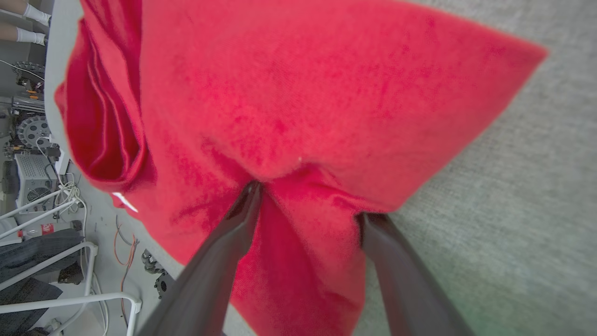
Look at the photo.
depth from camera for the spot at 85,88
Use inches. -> 6.7 in
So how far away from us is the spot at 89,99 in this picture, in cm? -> 16.8 cm
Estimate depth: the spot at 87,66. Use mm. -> 168 mm
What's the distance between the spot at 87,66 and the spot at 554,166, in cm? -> 26.5 cm
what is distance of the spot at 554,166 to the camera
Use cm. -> 5.7 cm
